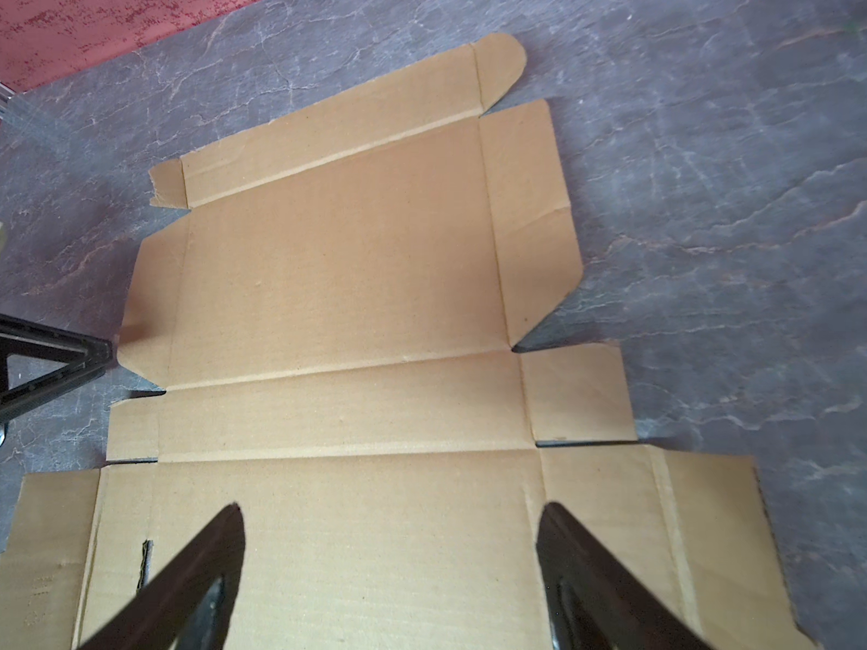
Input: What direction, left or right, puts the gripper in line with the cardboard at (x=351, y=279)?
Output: Left, as far as I can tell.
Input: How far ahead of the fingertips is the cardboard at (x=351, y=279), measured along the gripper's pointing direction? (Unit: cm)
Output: Close to 18.5 centimeters.
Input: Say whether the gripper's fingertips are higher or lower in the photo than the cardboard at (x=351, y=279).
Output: The gripper's fingertips are lower in the photo.
